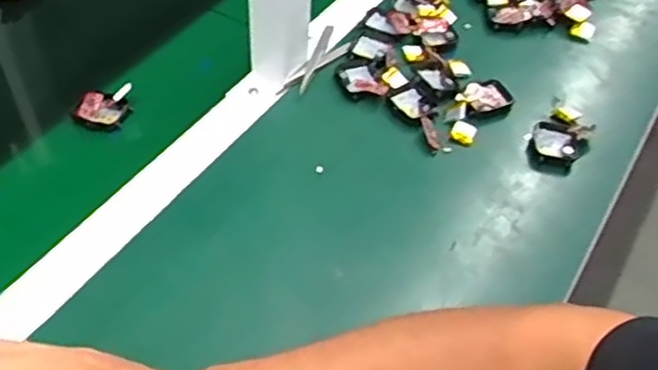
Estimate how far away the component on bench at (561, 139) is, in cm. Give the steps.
Edge pixels: (561, 105), (540, 165)
Real span ≈ 5.7 cm
Span in pixels = √((561 − 540)² + (165 − 105)²) = 64 px
Focal length ≈ 690 px
Depth = focal length × real span ÷ span in pixels = 690 × 5.7 ÷ 64 = 61.5 cm
